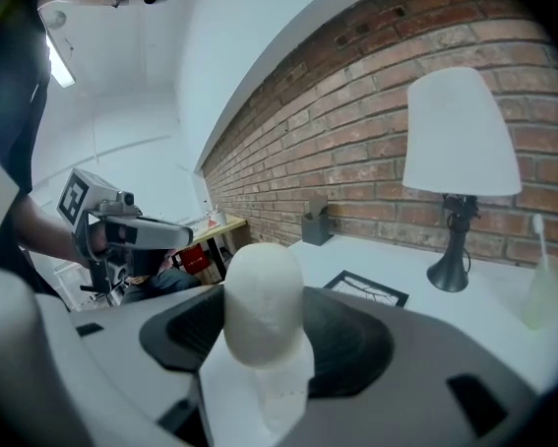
measured depth of the spot at 332,299: 0.071 m
3D dist the spot at 395,191 to the spot at 304,124: 0.380 m
depth order the spot at 292,335 vs the spot at 216,181 - farther: The spot at 216,181
the spot at 304,124 distance from lens: 0.484 m
measured distance the spot at 216,181 to the spot at 332,299: 1.759 m
the spot at 271,223 distance from lens: 0.917 m
the spot at 395,191 camera depth: 0.344 m
